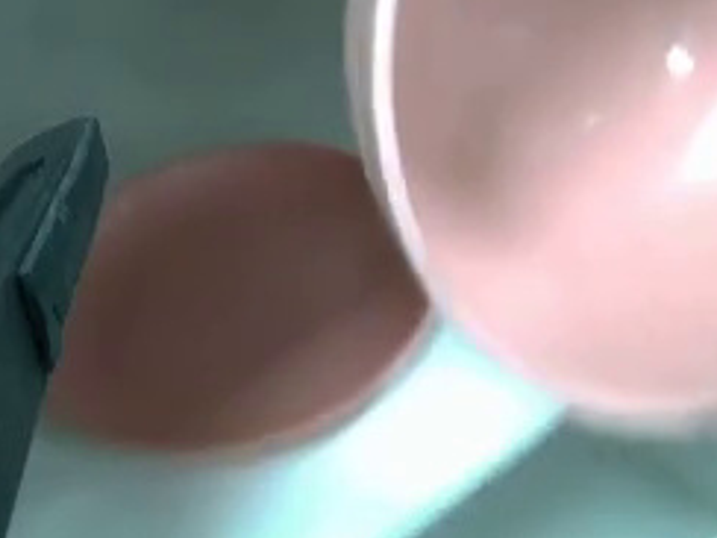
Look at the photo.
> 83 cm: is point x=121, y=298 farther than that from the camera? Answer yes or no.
no
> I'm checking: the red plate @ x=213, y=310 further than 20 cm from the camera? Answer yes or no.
yes
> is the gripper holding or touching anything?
can't tell for sure from this view
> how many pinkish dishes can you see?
there are two of them.
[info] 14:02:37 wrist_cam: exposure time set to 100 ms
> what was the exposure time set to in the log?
100 ms
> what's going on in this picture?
a close-up, blurry view of two pinkish rounded dishes on a pale greenish surface, with a dark gripper finger at the left edge and a bright patch of light below.
